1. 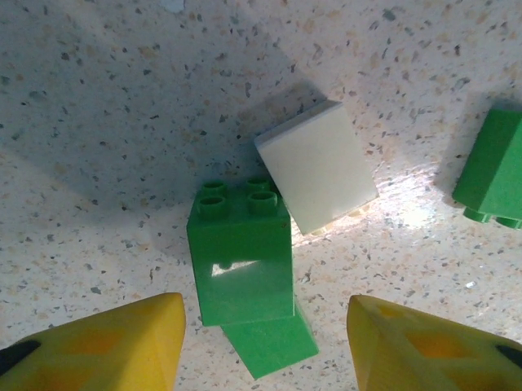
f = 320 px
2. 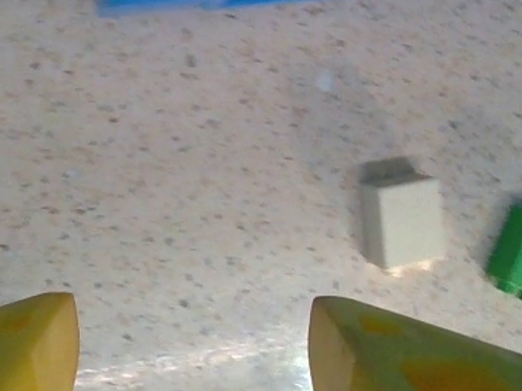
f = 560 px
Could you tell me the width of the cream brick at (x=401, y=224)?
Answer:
Around 3.5 cm across.
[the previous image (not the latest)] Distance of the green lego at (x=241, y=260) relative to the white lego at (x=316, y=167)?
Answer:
About 4.0 cm apart.
